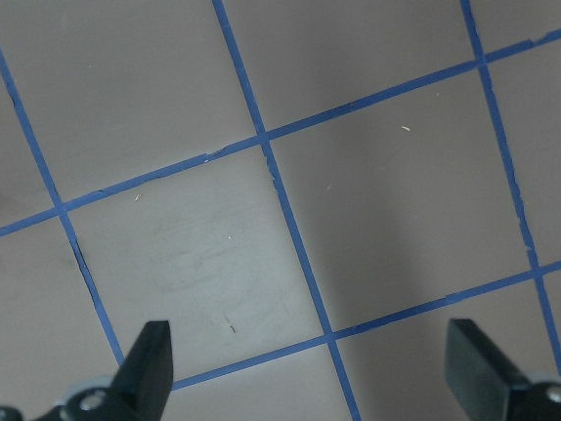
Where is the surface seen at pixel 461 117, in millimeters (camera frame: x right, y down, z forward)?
(191, -98, 485)

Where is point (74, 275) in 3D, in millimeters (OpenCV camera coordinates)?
(-234, 74, 516)

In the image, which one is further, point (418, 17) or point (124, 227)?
point (124, 227)

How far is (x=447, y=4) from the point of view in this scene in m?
0.469

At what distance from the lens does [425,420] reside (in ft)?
1.749

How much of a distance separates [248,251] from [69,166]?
21.7 cm

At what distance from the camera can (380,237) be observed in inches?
19.85

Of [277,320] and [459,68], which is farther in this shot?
[277,320]

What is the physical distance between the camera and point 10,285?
518 mm

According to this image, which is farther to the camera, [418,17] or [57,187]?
[57,187]

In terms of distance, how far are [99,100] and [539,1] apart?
0.467 meters

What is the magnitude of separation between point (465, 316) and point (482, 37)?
30.1 cm

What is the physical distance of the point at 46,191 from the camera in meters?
0.503

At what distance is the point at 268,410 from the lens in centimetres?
53.4

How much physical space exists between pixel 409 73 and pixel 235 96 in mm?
185

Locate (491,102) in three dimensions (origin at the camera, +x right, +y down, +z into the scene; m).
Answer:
(0.221, -0.114, 0.482)

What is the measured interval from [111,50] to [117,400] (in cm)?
45.9

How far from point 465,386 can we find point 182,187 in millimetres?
411

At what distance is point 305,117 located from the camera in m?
0.488

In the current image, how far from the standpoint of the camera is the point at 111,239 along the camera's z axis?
20.05 inches

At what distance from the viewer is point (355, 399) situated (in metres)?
0.531
